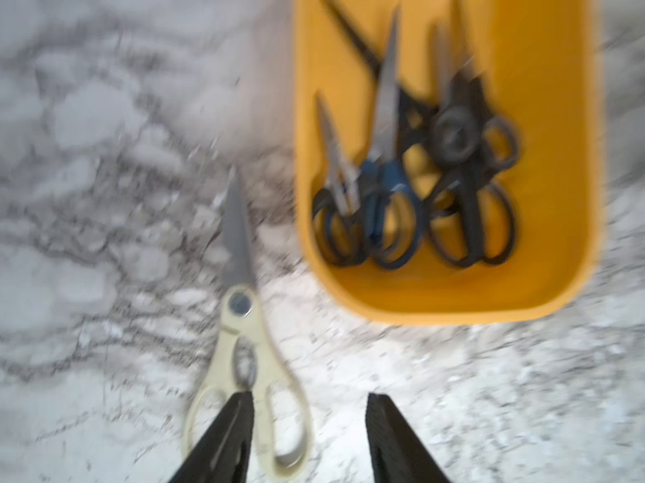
Horizontal alignment with the large cream-handled scissors near 239,306 requires moving which way, left or right?
a. left
b. right
-> a
how much further forward from fingertips to the large cream-handled scissors near 239,306
a. 0.085 m
b. 0.038 m
c. 0.057 m
d. 0.127 m
-> a
